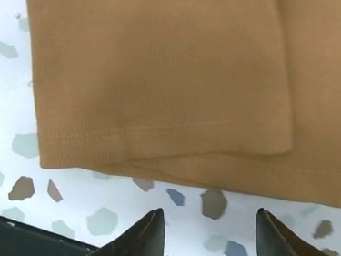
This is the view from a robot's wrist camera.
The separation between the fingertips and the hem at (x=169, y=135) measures 2.0 inches.
